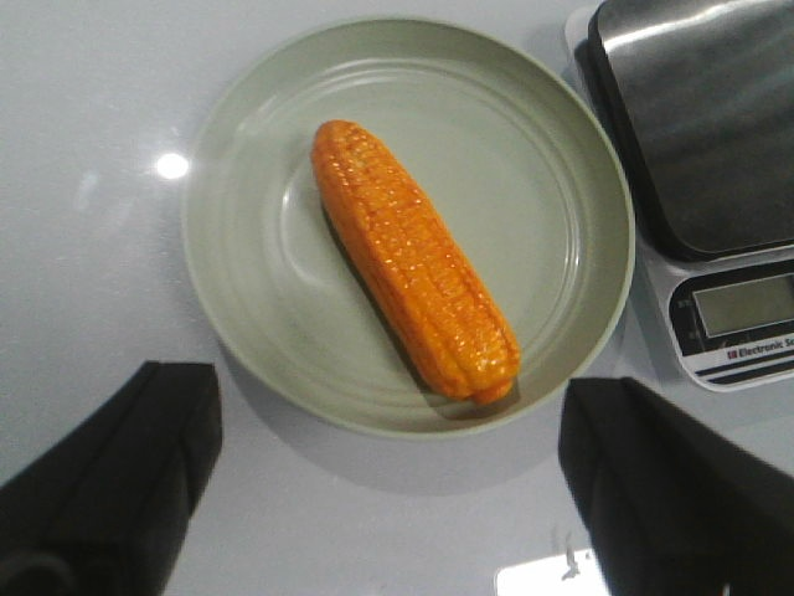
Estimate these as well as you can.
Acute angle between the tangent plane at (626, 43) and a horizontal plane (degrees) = 2°
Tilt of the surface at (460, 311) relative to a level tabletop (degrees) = 9°
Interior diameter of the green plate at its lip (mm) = 191 mm
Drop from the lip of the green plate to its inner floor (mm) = 23 mm
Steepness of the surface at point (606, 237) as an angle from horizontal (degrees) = 51°
